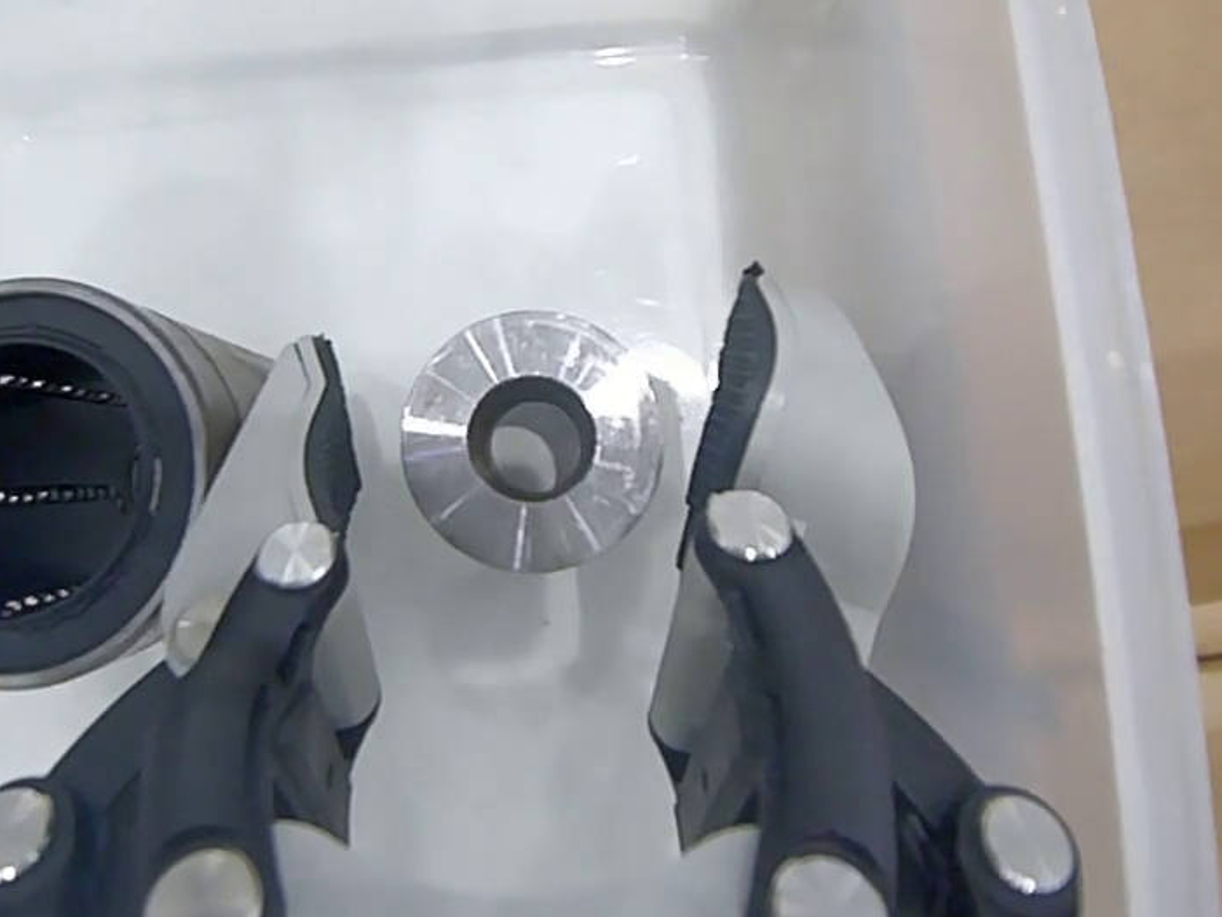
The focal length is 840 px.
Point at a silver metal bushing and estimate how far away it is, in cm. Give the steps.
Location: (530, 424)
Edge pixels: (401, 441), (663, 441)
Span in pixels = 663 - 401 = 262 px
Real span ≈ 3.5 cm
Depth = focal length * real span / span in pixels = 840 * 3.5 / 262 = 11.2 cm
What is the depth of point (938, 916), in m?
0.07
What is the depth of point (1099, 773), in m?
0.07
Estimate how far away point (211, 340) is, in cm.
12.6
